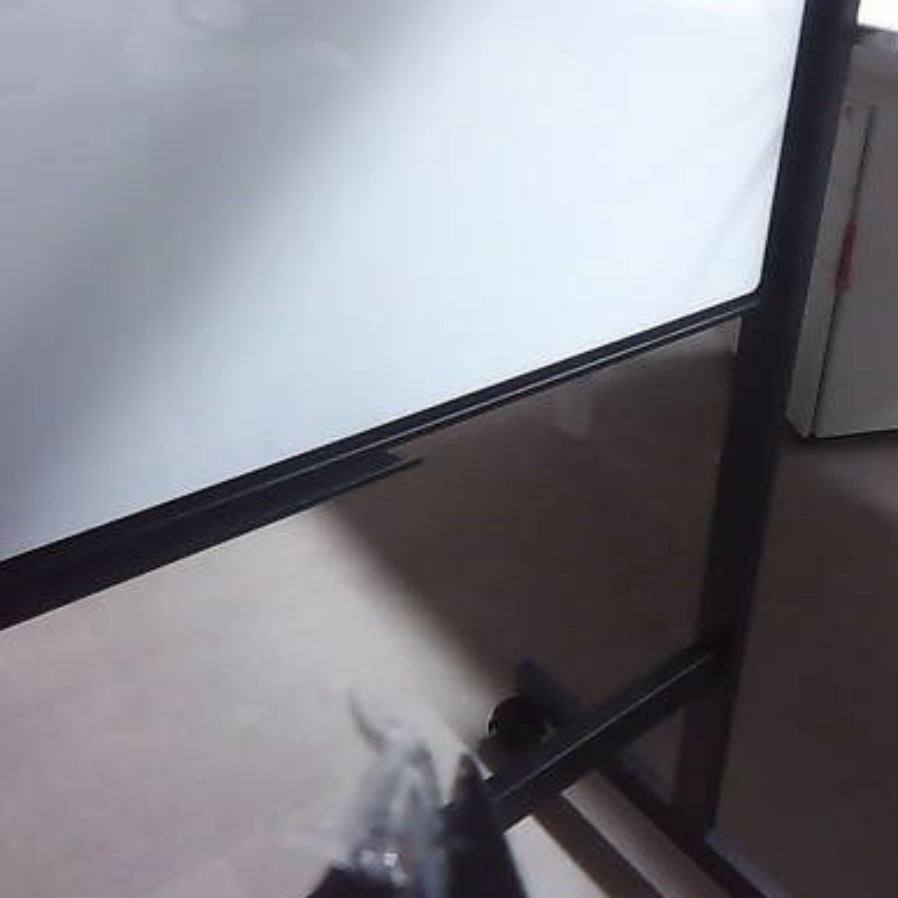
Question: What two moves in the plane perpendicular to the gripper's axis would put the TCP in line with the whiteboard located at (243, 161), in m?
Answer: It's 0.121 m to the left and 0.061 m down in the gripper's frame.

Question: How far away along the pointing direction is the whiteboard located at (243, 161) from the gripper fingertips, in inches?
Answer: Around 14.8 in forward.

